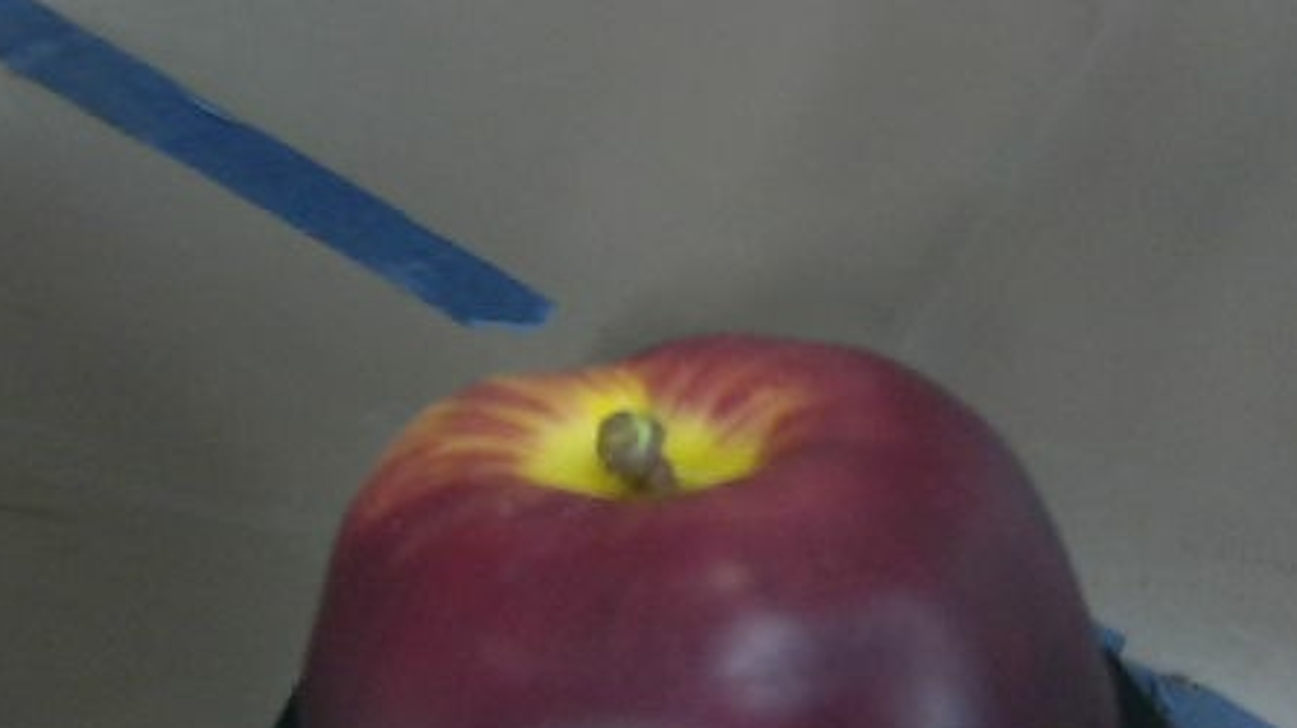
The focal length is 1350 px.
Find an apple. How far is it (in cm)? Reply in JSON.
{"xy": [703, 618], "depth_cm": 13.3}
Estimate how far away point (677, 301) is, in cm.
20.7
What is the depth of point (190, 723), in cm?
20.4
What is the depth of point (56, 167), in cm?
19.4
